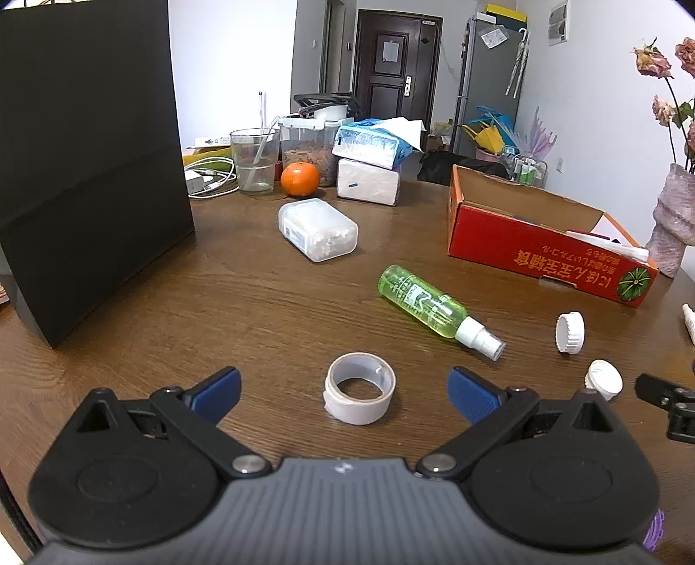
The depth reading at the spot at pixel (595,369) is 0.23 m.
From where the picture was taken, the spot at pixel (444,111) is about 4.01 m away.
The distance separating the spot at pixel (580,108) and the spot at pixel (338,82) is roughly 3.10 m.
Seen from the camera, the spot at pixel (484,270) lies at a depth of 0.38 m.
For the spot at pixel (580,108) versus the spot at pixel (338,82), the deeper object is the spot at pixel (338,82).
